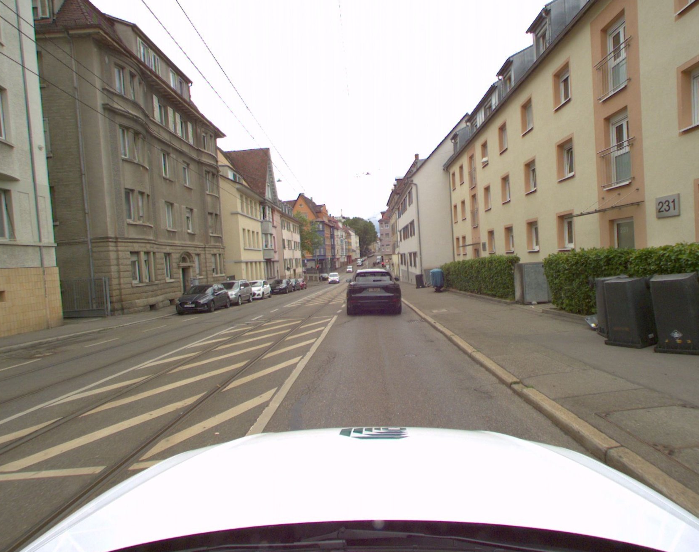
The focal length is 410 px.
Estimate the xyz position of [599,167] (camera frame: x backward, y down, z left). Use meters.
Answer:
(-12.38, -3.37, -7.83)

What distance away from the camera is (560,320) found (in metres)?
9.09

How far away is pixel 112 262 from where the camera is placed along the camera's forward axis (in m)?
20.3

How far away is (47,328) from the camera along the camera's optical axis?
50.9 ft

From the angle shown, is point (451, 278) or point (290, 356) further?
point (451, 278)

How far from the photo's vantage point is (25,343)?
12.3 metres

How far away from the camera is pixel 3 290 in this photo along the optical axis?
13745mm

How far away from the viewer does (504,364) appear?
5.77m

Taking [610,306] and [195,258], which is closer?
[610,306]

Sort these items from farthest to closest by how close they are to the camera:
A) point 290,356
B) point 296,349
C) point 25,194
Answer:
point 25,194 → point 296,349 → point 290,356

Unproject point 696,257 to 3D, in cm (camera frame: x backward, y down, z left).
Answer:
(-545, -26, -484)

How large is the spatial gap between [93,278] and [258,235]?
27.0 metres

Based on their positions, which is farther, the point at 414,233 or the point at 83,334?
the point at 414,233

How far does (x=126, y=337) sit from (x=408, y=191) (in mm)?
31286

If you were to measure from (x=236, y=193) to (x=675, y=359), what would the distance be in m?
38.1

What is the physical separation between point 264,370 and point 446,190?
30.9 m

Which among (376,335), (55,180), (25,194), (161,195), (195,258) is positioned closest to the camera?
(376,335)

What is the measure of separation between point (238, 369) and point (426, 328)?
17.3ft

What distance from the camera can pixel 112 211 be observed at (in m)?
20.6

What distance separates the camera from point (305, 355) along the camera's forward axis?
7651 mm

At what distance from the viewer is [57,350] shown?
36.9ft

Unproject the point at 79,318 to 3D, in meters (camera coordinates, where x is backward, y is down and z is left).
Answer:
(-20.10, 1.96, 12.84)

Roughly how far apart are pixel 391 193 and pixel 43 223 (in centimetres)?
4631
